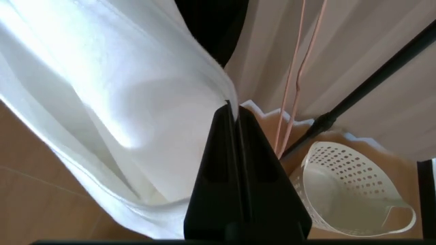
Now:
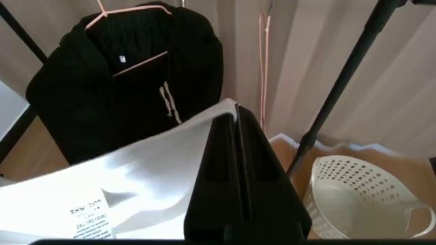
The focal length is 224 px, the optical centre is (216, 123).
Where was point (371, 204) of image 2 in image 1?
[353, 195]
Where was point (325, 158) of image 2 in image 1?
[322, 144]
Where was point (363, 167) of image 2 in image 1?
[357, 158]
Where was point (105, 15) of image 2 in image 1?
out of view
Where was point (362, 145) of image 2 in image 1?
[358, 136]
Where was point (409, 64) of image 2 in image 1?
out of view
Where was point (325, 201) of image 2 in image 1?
[311, 185]
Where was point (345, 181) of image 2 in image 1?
[333, 168]
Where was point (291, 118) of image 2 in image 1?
[296, 95]
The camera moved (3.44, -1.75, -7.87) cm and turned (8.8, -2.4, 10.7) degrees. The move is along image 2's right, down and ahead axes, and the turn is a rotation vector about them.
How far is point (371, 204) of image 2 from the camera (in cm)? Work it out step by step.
Same point in image 1: (353, 195)
Lens distortion: small
Without the rotation = (353, 195) rotated by (-8.8, 2.4, -10.7) degrees = (390, 207)
Shift in x = 390 - 371 = 19 px
Pixels from centre = 390 - 216 = 174 px
Depth = (focal length * move right - pixels from centre * move ahead) / shift = (224 * 3.44 - 174 * (-7.87)) / 19 = (770.56 - (-1369.38)) / 19 = 2139.94 / 19 = 112.6 cm
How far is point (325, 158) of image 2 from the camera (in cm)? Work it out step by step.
Same point in image 1: (322, 144)
Lens distortion: small
Without the rotation = (322, 144) rotated by (-8.8, 2.4, -10.7) degrees = (341, 158)
Shift in x = 341 - 325 = 16 px
Pixels from centre = 341 - 216 = 125 px
Depth = (focal length * move right - pixels from centre * move ahead) / shift = (224 * 3.44 - 125 * (-7.87)) / 16 = (770.56 - (-983.75)) / 16 = 1754.31 / 16 = 109.6 cm
